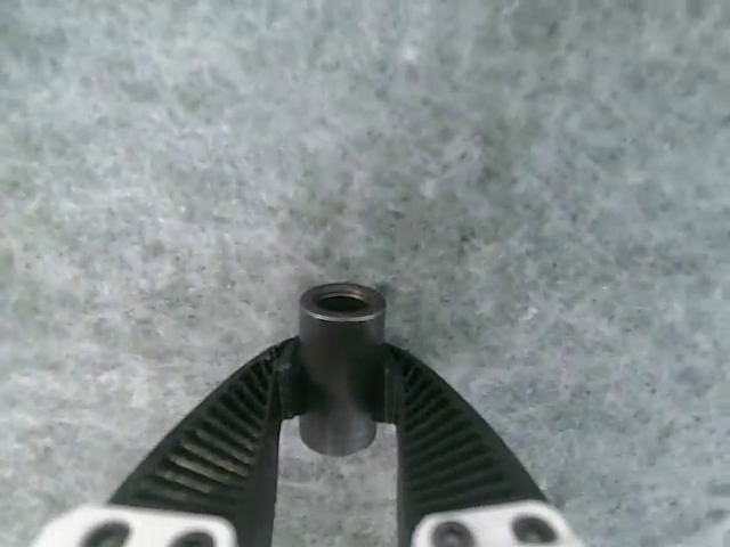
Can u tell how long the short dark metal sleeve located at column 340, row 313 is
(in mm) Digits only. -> 39
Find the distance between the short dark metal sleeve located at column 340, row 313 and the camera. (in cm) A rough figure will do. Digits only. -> 11
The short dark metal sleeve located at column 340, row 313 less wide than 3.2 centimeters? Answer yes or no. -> yes
